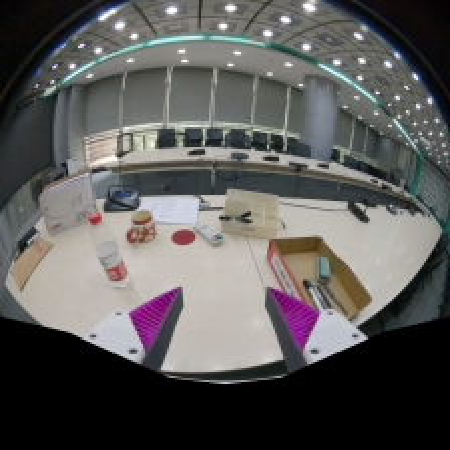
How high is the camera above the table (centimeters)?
39.7 centimeters.
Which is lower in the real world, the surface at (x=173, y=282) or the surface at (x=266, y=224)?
The surface at (x=173, y=282).
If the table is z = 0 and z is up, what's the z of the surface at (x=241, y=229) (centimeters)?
2.7 centimeters.
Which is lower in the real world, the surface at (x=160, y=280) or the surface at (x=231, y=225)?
The surface at (x=160, y=280).
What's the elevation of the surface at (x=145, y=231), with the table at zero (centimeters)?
5.2 centimeters.
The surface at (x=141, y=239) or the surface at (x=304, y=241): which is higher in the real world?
The surface at (x=304, y=241).
